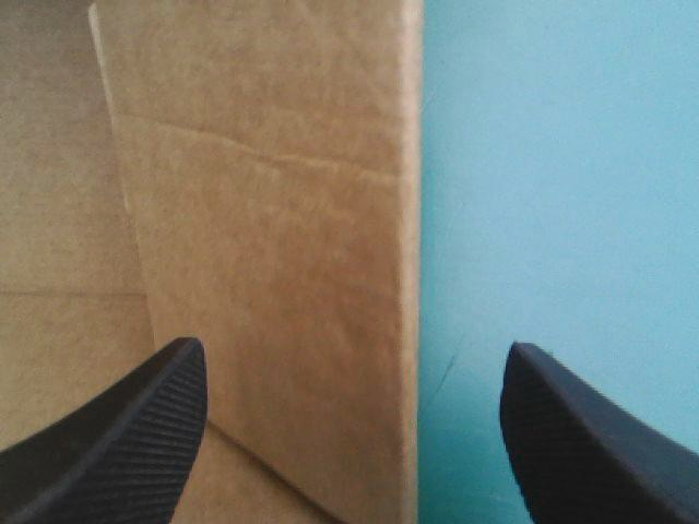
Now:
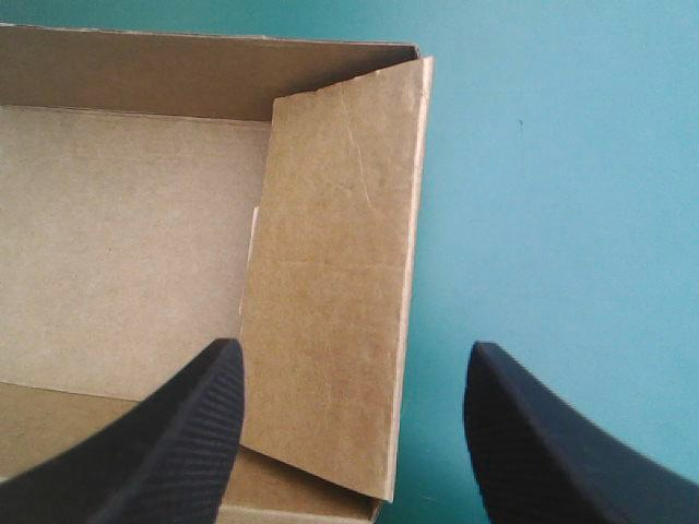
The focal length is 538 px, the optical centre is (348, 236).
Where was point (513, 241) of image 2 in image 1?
[602, 127]
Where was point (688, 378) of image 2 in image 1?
out of view
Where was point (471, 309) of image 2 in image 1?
[548, 215]
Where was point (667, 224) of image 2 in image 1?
out of view
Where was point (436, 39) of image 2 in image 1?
out of view
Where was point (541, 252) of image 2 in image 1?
[642, 139]
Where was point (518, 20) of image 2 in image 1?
out of view
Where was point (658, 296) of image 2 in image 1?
out of view
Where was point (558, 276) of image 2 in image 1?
[670, 169]
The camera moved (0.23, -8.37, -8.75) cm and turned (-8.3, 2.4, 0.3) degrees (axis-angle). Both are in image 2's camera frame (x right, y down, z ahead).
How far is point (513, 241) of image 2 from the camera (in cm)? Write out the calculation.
In image 1: (602, 127)
Lens distortion: small
Without the rotation = (602, 127) rotated by (8.3, -2.4, -0.3) degrees = (584, 44)
Parallax in y = 44 - 241 = -197 px
Pixels from centre = 44 - 236 = -192 px
Depth = (focal length × move down - pixels from centre × move ahead) / parallax = (538 × (-8.37) - (-192) × (-8.75)) / (-197) = (-4503.06 - 1680) / (-197) = -6183.06 / (-197) = 31.4 cm
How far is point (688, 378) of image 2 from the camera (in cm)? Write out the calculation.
In image 1: out of view, so can't triangulate
Depth by eye ≈ 29.6 cm
